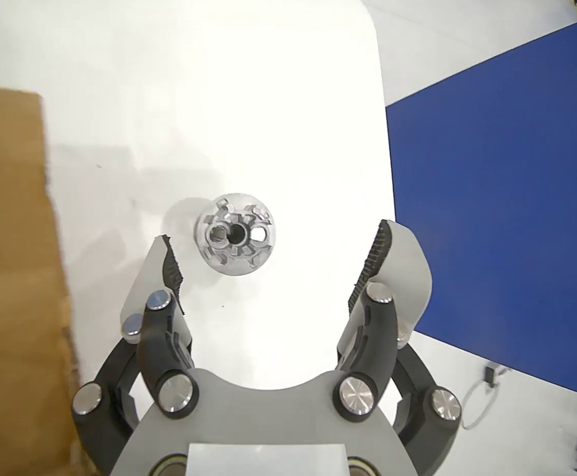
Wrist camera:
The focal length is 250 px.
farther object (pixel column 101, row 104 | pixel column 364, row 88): Pixel column 364, row 88
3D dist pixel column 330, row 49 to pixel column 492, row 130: 40cm
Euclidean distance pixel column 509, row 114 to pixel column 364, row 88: 35cm
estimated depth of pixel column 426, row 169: 59cm
